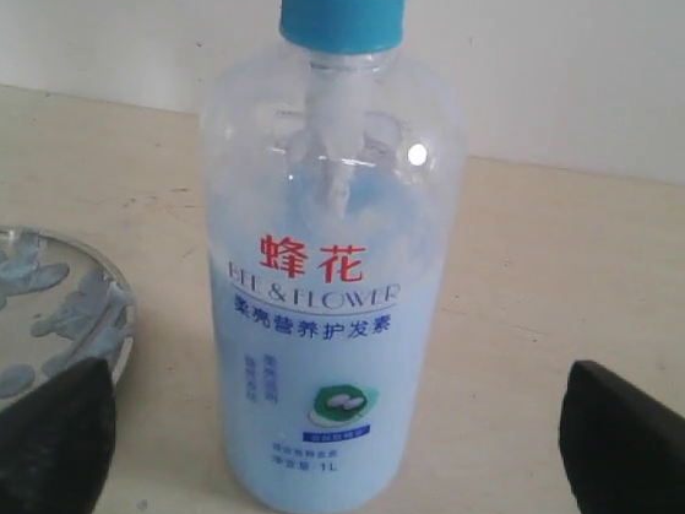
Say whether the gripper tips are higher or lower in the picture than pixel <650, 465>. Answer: Higher
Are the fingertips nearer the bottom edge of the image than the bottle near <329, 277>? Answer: Yes
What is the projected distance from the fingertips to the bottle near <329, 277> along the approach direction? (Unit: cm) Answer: 6.0 cm
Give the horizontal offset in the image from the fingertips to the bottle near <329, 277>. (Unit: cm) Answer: Left 0.5 cm
